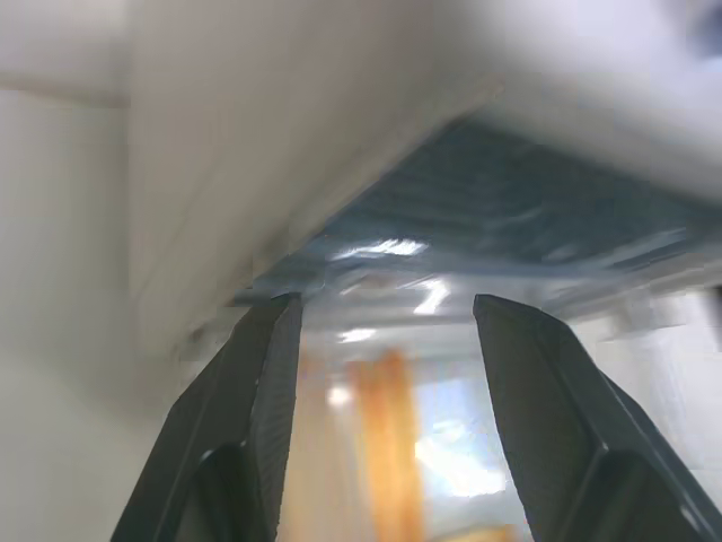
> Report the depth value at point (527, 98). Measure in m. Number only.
0.066
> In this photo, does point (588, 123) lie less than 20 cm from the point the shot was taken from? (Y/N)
Y
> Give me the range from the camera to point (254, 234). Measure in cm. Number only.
9.1
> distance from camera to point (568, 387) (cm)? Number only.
6.4
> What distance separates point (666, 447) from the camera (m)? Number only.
0.061
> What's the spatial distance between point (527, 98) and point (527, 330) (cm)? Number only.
3.7
